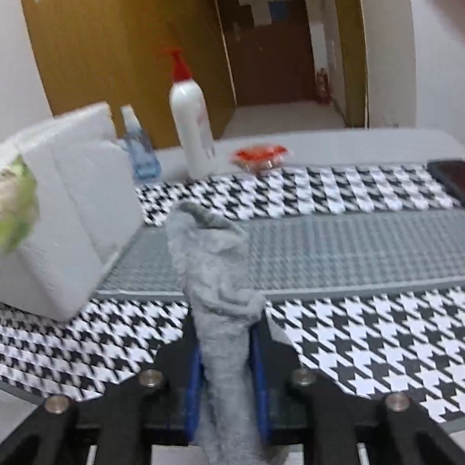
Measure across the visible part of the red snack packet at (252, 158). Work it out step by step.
True span ≈ 8.1 cm
Opposite edges: (232, 160), (284, 157)
Apparent span = √((284 − 232)² + (160 − 157)²) = 52 px
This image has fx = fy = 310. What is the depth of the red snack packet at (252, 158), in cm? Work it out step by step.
Depth = focal length × true span ÷ apparent span = 310 × 8.1 ÷ 52 = 48.3 cm
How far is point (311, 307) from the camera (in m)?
0.240
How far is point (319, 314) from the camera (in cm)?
23.4
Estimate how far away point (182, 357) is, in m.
0.088
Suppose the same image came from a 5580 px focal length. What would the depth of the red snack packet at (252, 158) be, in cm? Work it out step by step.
Depth = focal length × true span ÷ apparent span = 5580 × 8.1 ÷ 52 = 869.2 cm
